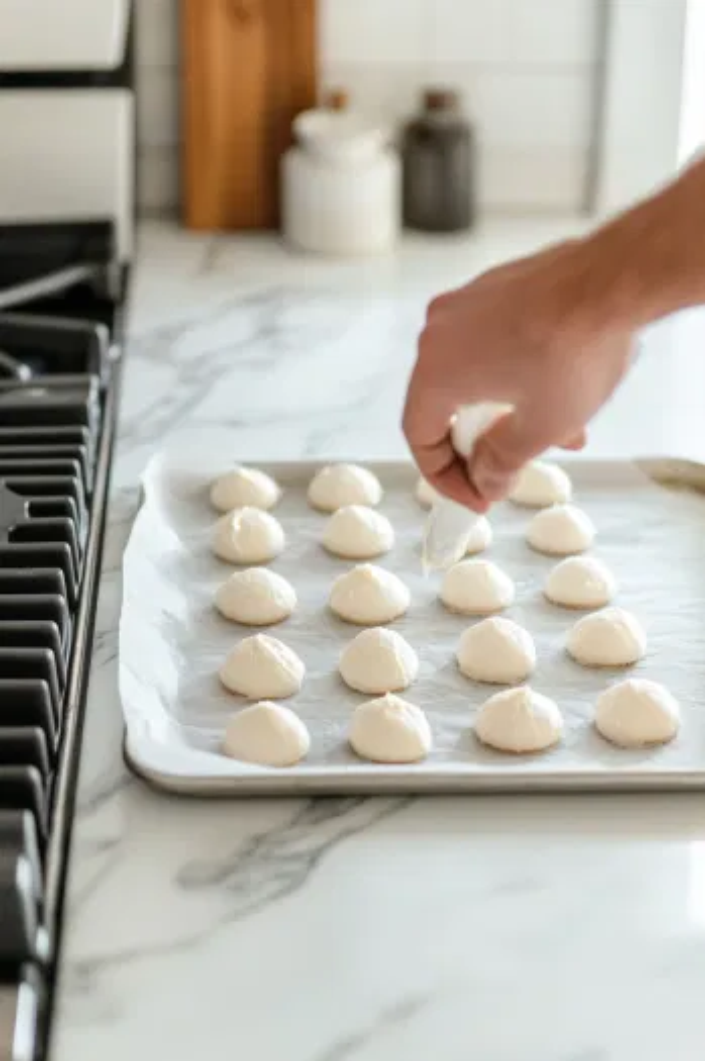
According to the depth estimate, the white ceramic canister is 2.7 m from the camera.
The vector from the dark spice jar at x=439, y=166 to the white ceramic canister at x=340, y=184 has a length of 0.1 m.
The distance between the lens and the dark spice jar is 2.7 m.
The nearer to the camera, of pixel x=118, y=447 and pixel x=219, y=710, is pixel x=219, y=710.
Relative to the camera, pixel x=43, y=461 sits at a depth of 2.1 m.
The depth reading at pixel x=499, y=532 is 2.2 m.
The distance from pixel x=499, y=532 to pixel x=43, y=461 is 0.4 m.
